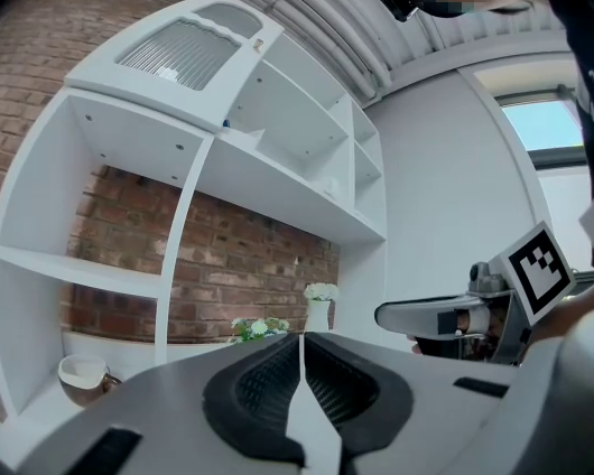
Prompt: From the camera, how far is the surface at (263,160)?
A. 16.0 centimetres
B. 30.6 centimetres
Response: B.

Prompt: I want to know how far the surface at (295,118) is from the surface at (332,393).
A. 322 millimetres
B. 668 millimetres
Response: B.

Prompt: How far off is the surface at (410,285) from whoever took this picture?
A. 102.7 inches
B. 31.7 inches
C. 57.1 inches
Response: B.

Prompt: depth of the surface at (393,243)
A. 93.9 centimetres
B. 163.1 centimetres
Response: A.

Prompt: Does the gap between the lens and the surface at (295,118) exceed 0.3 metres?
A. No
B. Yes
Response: B.

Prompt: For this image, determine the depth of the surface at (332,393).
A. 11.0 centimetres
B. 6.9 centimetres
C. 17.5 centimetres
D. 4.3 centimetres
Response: B.

